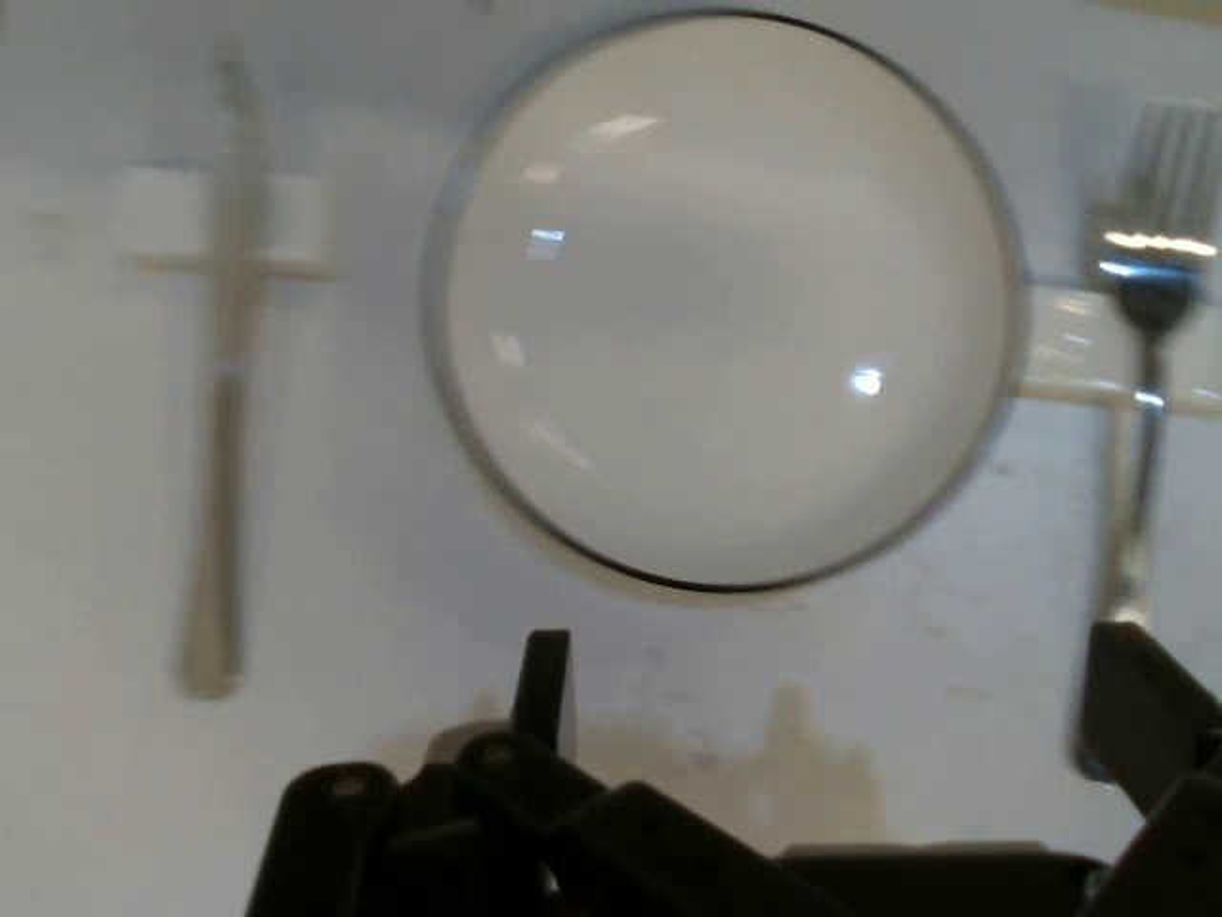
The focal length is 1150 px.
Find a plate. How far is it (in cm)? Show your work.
Position in the image: (722, 304)
Endpoints: (497, 119), (953, 490)
Apparent span = √((953 − 497)² + (490 − 119)²) = 588 px
Actual span ≈ 19.1 cm
Depth = focal length × actual span ÷ apparent span = 1150 × 19.1 ÷ 588 = 37.4 cm
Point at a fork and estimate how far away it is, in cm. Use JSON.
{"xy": [1146, 323], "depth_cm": 36.5}
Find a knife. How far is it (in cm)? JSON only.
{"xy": [230, 363], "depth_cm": 40.9}
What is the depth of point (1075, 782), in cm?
36.2
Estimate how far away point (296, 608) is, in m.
0.40
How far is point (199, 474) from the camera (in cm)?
40.6
